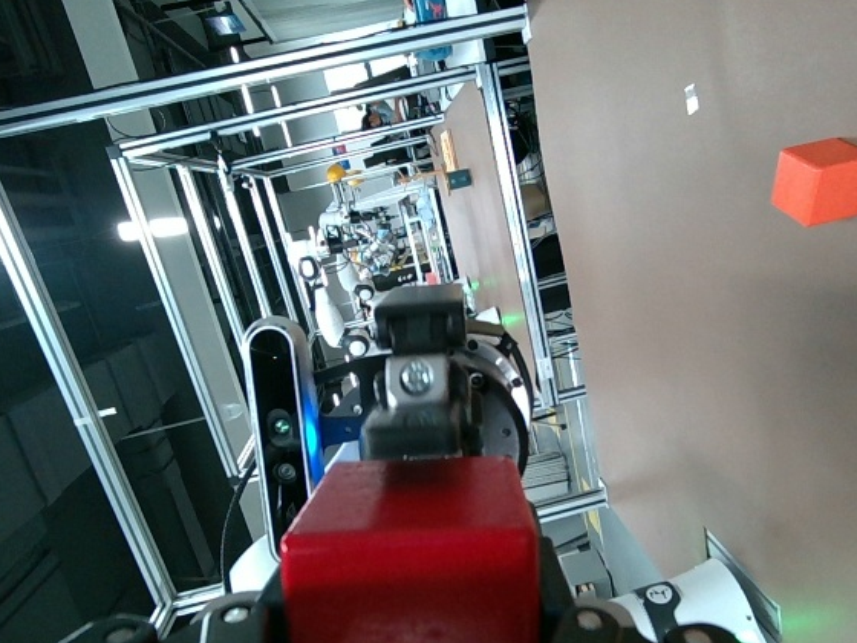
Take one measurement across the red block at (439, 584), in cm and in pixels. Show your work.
Actual size ≈ 5.1 cm
Edge pixels: (284, 588), (538, 583)
Size in the image = √((538 − 284)² + (588 − 583)²) = 254 px
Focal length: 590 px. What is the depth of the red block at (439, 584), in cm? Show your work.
Depth = focal length × actual size ÷ size in the image = 590 × 5.1 ÷ 254 = 11.8 cm
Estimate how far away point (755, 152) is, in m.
0.592
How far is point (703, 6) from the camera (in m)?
0.621
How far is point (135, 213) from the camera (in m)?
1.951
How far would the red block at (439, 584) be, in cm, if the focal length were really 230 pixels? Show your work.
Depth = focal length × actual size ÷ size in the image = 230 × 5.1 ÷ 254 = 4.6 cm
